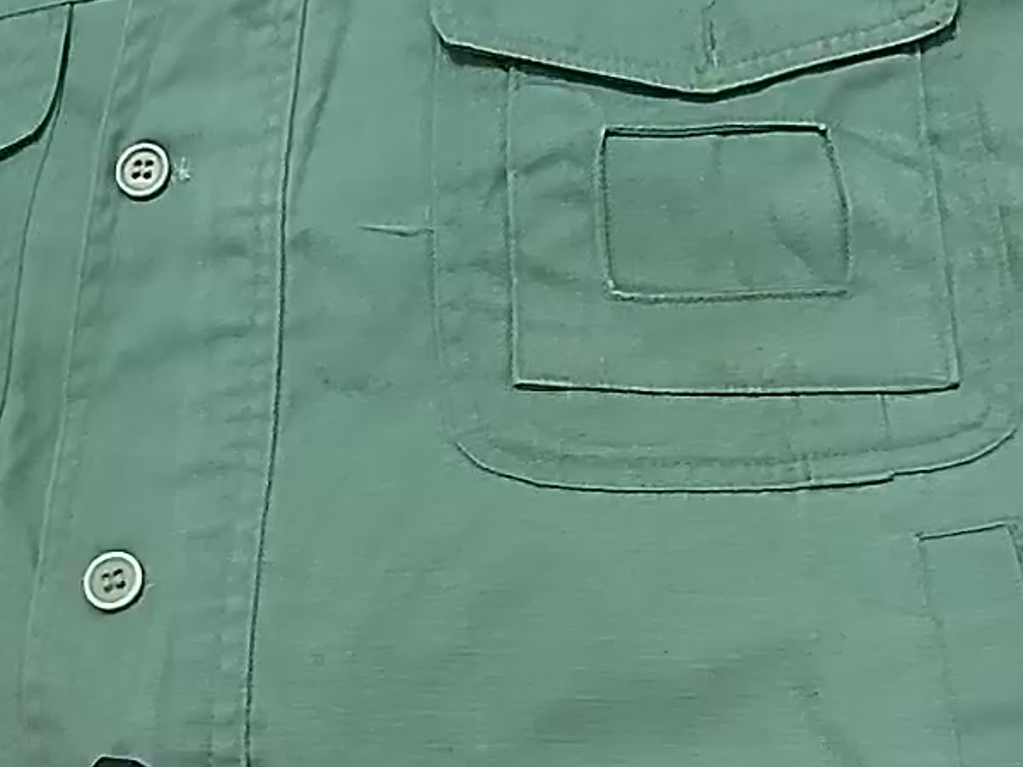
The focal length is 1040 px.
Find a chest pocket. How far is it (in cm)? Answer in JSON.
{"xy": [711, 180], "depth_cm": 22.3}
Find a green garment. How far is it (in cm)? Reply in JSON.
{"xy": [446, 202], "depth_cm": 22.7}
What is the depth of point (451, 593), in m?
0.208
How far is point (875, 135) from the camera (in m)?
0.223
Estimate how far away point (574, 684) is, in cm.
20.0
